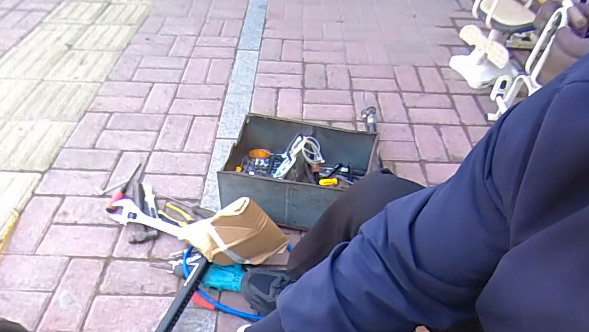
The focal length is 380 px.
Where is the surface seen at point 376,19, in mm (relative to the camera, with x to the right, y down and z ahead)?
(359, -646, 1668)

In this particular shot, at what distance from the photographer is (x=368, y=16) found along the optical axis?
1694mm

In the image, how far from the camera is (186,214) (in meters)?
1.067

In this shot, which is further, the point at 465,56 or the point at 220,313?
the point at 465,56

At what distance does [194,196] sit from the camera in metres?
1.127

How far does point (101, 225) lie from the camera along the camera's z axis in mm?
1047

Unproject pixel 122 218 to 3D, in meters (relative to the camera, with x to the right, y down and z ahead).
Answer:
(-0.464, 0.142, 1.023)

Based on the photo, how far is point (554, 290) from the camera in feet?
0.817

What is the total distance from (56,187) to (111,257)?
319mm

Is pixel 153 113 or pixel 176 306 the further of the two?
pixel 153 113

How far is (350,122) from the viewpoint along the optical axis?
1359mm

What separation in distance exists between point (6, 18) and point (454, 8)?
204.5 centimetres

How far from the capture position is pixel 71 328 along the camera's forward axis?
33.66 inches

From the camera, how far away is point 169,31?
5.803 ft

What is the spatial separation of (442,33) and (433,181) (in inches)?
30.01

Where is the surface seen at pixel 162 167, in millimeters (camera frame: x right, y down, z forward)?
(-416, 6, 1197)

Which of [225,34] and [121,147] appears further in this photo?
[225,34]

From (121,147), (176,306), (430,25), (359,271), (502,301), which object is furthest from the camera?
(430,25)

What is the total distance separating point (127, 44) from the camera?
1.717 m

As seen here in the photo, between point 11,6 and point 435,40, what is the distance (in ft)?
6.568

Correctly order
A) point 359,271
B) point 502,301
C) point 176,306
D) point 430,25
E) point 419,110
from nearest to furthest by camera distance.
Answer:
1. point 502,301
2. point 359,271
3. point 176,306
4. point 419,110
5. point 430,25

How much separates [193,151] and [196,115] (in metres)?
0.179

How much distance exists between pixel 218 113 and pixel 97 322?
77.9 cm
